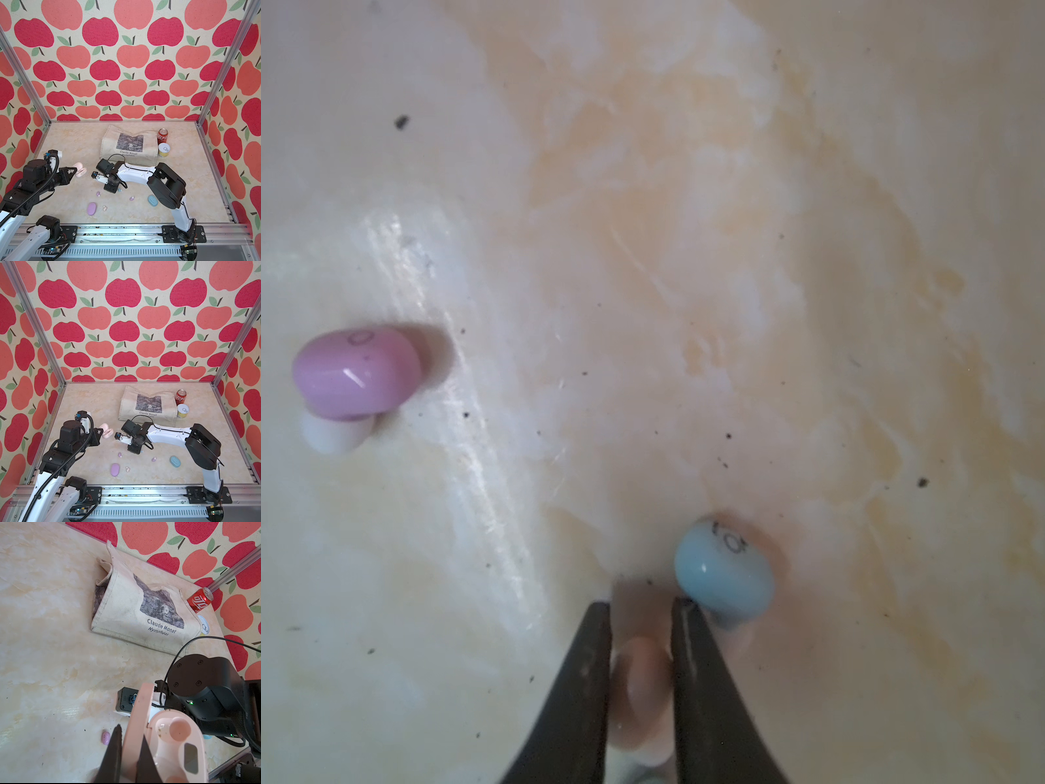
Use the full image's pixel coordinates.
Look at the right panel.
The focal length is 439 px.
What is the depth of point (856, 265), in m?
0.090
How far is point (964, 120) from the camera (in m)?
0.086
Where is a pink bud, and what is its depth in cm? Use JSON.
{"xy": [641, 680], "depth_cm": 9.0}
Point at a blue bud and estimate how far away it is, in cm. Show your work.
Position in the image: (725, 566)
Edge pixels: (696, 602), (751, 544)
Size in pixels = sqrt((751 - 696)^2 + (602 - 544)^2) = 80 px
True size ≈ 1.6 cm
Depth = focal length * true size / size in pixels = 439 * 1.6 / 80 = 8.8 cm
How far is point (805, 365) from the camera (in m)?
0.094
